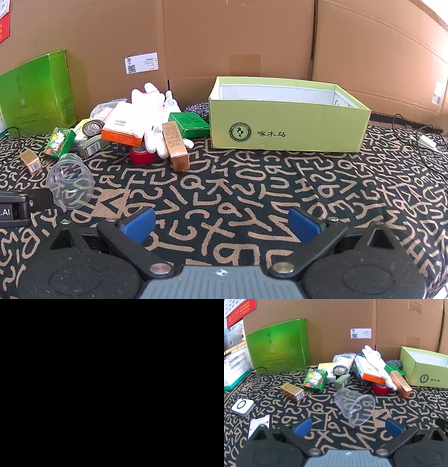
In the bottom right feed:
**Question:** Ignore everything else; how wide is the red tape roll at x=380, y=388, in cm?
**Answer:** 2.8cm or so.

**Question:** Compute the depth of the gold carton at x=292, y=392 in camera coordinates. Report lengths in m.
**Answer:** Close to 0.285m.

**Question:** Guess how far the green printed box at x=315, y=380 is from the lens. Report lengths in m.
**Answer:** Close to 0.327m.

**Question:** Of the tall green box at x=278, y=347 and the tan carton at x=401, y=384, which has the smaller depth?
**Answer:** Pretty sure it's the tan carton.

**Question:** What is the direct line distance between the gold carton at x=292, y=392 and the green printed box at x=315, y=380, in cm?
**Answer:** It comes to 7.7cm.

